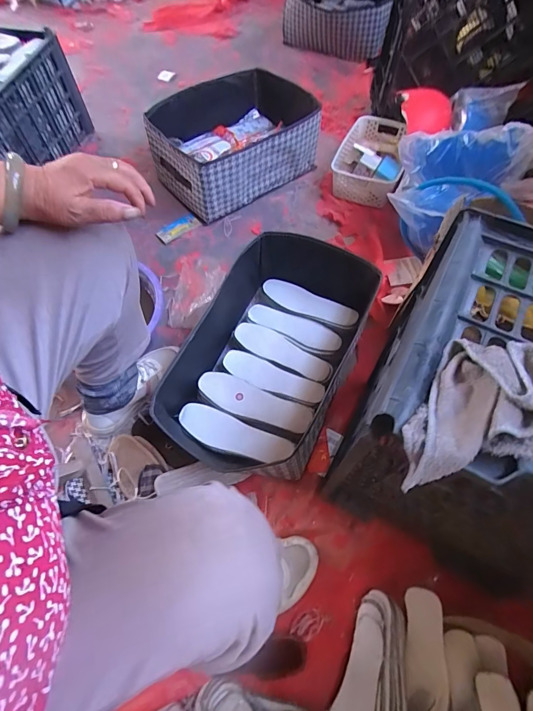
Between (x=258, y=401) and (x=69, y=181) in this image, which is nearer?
(x=69, y=181)

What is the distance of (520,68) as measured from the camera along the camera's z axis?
3.521ft

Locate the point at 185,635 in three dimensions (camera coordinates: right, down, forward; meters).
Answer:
(-0.053, 0.183, 0.239)

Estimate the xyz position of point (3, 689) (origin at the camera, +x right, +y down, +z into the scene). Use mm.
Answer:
(-132, 167, 183)

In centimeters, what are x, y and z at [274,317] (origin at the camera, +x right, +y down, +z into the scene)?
(1.9, -8.9, 85.0)

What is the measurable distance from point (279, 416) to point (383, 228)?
67.5 centimetres

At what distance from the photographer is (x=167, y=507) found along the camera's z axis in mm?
278

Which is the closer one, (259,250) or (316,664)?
(316,664)

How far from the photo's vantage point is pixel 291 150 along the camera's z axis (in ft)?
3.305

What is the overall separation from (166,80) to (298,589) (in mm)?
1860

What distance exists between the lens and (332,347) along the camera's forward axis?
81.3 cm

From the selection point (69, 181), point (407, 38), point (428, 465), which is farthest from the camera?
point (407, 38)

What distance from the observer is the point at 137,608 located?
9.36 inches

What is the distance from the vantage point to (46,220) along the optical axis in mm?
383

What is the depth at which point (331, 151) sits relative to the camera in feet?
3.968

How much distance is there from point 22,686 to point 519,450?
13.09 inches

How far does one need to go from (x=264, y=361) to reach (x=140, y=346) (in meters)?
0.267

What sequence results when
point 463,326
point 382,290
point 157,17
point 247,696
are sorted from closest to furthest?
point 463,326 → point 247,696 → point 382,290 → point 157,17

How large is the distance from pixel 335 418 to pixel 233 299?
0.337 m

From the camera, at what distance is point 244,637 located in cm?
26.6

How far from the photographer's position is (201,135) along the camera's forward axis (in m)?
1.143

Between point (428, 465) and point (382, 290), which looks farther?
point (382, 290)

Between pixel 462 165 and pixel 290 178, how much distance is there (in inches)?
19.68
